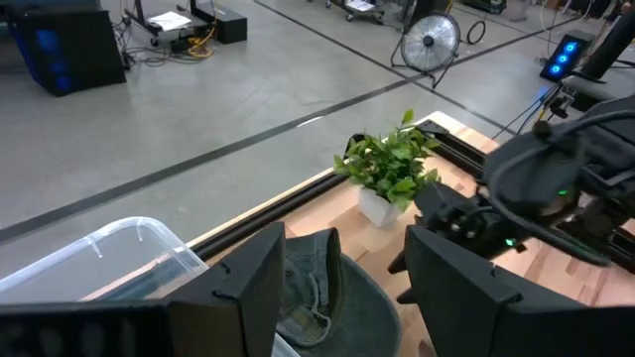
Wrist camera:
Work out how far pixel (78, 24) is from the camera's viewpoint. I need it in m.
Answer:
I'd estimate 1.982m.
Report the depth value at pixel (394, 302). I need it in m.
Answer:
0.437m or so.
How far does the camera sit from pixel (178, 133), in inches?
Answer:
It's 79.0in away.
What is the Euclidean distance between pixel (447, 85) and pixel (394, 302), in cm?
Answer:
Looks like 307.7cm.
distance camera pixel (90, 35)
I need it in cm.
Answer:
Estimated at 205.2cm.
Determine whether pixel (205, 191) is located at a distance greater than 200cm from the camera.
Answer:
nope
